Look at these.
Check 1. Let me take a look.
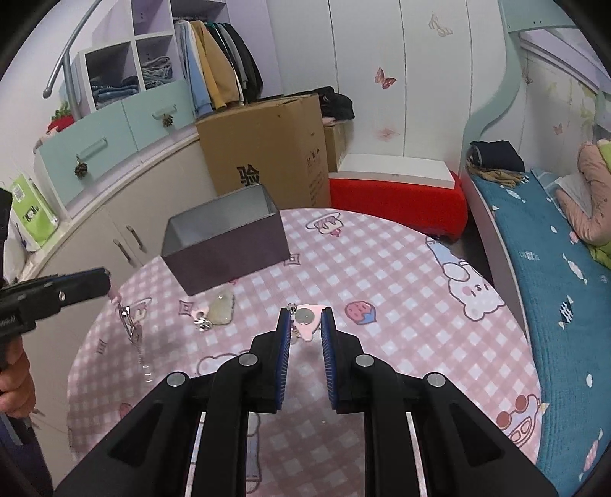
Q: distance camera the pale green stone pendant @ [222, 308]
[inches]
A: 9.9
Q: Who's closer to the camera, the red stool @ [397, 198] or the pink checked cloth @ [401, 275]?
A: pink checked cloth
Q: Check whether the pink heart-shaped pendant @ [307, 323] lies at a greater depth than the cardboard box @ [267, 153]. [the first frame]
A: no
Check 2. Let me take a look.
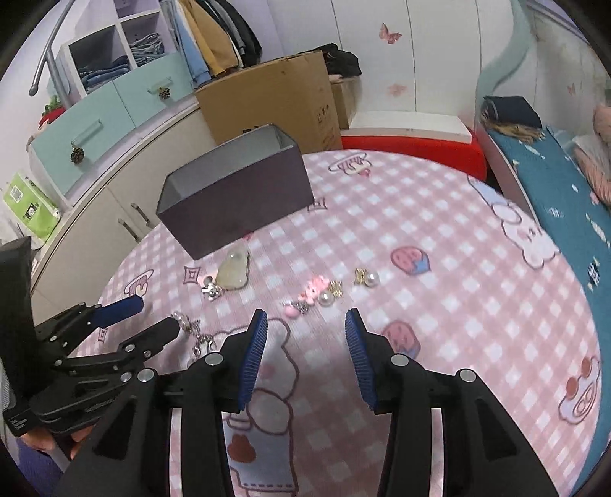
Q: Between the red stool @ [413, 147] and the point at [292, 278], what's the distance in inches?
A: 43.4
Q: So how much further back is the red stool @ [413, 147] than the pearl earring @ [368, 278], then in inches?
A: 32.2
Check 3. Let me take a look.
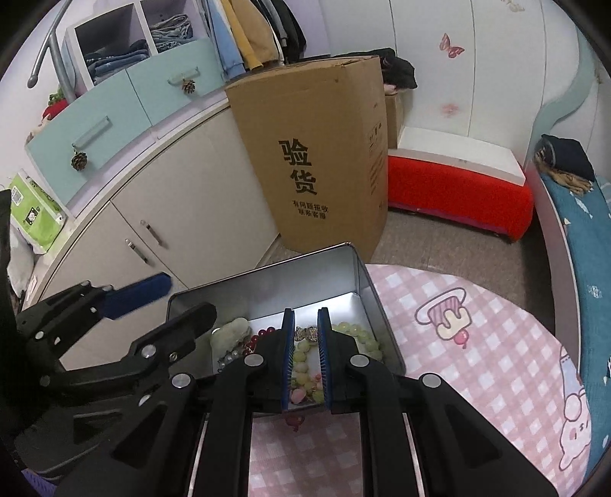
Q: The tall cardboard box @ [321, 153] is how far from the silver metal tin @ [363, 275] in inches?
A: 24.9
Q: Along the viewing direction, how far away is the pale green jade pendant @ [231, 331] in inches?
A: 7.5
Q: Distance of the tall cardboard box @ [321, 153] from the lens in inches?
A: 26.9
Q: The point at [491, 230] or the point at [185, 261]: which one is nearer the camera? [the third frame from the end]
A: point at [185, 261]
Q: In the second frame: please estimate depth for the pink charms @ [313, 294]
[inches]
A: 6.9
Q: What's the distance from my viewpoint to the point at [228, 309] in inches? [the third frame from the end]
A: 9.8
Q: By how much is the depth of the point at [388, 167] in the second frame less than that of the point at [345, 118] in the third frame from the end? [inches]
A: 34.1
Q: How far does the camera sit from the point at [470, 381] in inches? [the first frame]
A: 5.8
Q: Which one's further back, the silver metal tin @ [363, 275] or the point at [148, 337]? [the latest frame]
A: silver metal tin @ [363, 275]
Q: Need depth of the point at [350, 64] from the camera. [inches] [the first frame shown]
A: 39.7
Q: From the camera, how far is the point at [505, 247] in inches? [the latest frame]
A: 36.1
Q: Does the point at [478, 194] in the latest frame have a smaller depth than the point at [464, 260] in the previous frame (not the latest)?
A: no
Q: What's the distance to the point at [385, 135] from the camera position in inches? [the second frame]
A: 40.5
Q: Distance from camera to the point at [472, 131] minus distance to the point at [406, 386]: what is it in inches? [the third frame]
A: 32.4
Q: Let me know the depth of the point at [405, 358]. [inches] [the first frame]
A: 7.1
